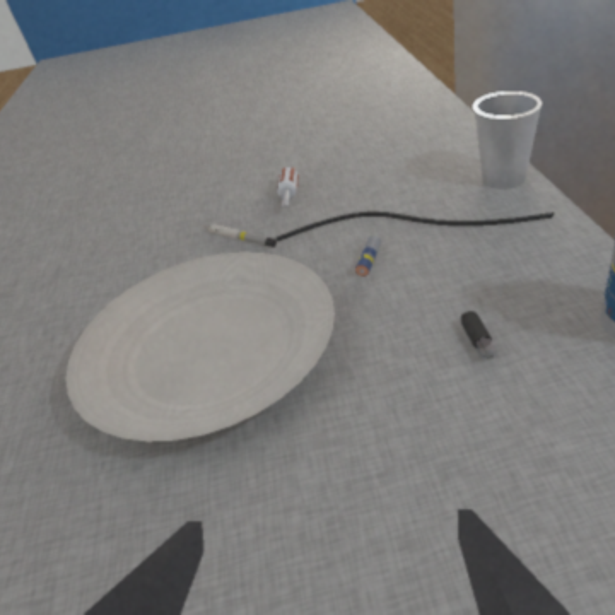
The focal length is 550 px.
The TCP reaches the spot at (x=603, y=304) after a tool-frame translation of 20.3cm to the right, 3.3cm up and 27.5cm forward.
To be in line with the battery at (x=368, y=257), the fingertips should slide 2.1cm to the right.
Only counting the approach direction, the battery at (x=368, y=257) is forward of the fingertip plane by 37.9cm.
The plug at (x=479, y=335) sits 43.3cm from the camera.
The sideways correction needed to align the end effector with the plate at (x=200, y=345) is 12.5cm to the left.
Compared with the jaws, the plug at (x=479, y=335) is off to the right.
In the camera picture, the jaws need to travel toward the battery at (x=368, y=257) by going up.
